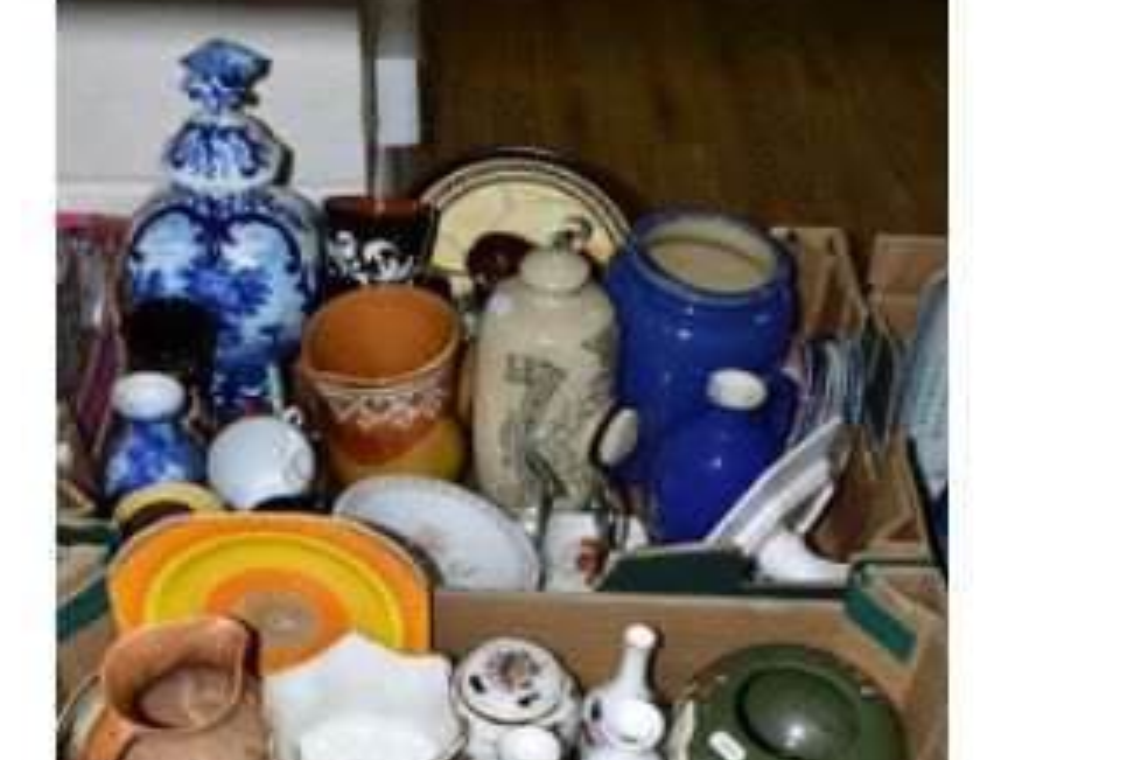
<question>distance camera the teal green pottery bowl located at (785, 747)
Report lengths in metres.</question>
<answer>Around 1.35 meters.</answer>
